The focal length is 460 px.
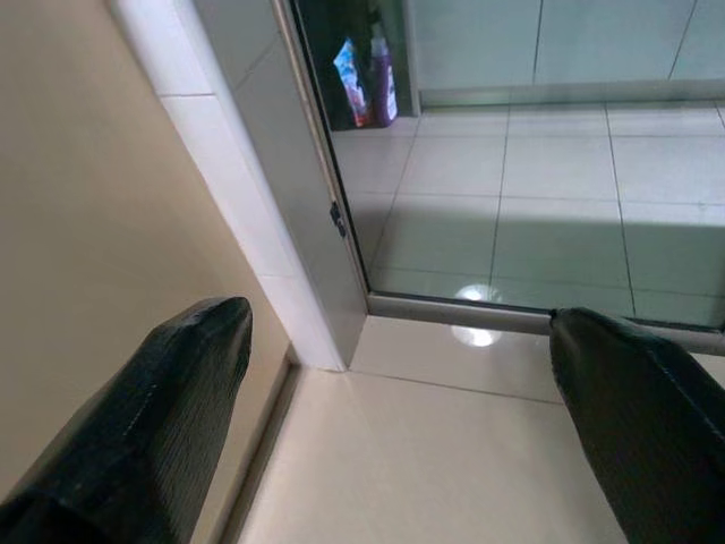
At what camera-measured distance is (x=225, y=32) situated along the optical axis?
1.516 ft

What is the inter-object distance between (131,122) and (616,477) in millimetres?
518

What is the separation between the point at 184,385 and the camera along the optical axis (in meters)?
0.068

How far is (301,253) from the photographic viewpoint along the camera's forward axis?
67.9 cm

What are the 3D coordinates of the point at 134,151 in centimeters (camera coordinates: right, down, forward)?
(-24.0, -12.6, 47.7)

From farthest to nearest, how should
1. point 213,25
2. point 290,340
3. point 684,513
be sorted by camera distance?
point 290,340 > point 213,25 > point 684,513

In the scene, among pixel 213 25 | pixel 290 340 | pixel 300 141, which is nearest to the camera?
pixel 213 25

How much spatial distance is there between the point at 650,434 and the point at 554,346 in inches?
1.30

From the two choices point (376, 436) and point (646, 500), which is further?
point (376, 436)

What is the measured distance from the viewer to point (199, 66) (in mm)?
450

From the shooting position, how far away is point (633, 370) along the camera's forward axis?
7.2cm

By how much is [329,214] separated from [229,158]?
0.826ft

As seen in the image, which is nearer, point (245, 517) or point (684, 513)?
point (684, 513)

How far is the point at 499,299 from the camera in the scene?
1.025 metres

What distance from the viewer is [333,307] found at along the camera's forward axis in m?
0.827

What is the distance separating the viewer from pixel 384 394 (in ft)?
2.901

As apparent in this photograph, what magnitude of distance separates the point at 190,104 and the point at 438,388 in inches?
25.21

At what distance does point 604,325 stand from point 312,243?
64.3 centimetres

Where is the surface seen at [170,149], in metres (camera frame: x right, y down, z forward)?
(-0.221, -0.140, 0.522)

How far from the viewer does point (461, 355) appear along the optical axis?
90.7 centimetres

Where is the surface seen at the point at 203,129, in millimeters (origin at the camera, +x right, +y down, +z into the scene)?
(-181, -159, 512)

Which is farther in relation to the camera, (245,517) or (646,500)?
(245,517)

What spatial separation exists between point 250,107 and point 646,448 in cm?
52.5
